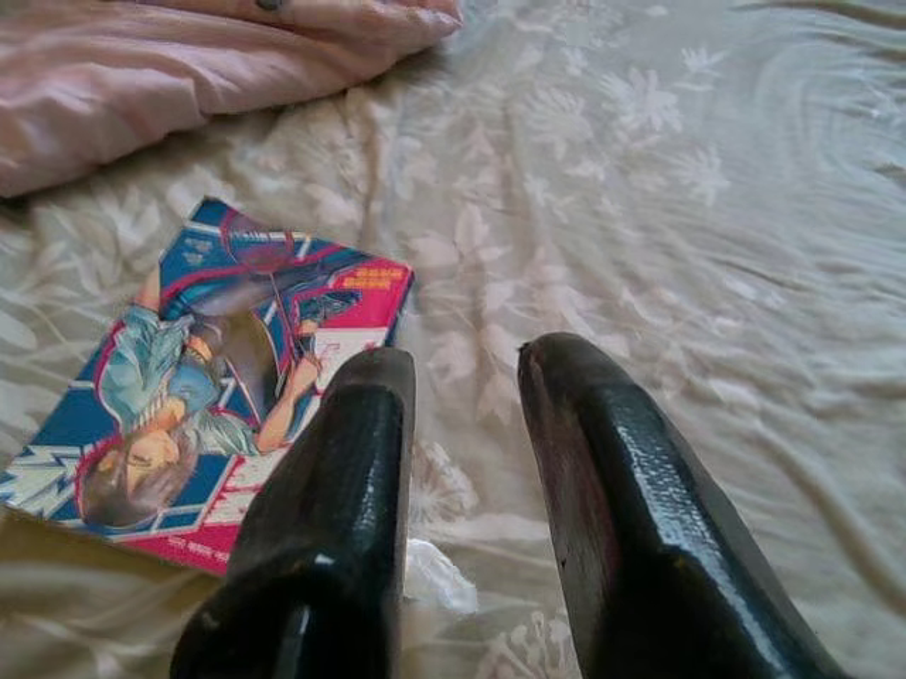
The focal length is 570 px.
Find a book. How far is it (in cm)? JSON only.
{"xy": [156, 451], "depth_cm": 29.0}
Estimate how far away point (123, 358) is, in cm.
31.2
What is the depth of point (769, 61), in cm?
58.5
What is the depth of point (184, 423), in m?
0.30
